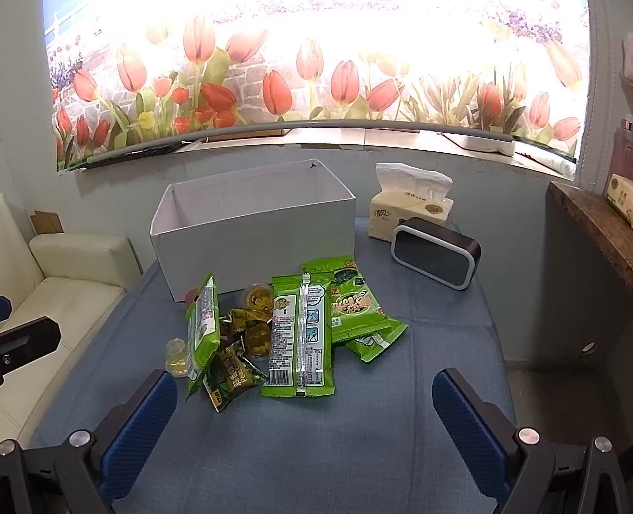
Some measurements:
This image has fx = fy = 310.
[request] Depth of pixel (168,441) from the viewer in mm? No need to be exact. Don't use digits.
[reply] two hundred forty-eight millimetres
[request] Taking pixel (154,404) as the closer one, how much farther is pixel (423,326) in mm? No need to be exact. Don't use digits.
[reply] two hundred ninety-three millimetres
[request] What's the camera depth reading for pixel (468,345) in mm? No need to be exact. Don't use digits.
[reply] three hundred forty-four millimetres
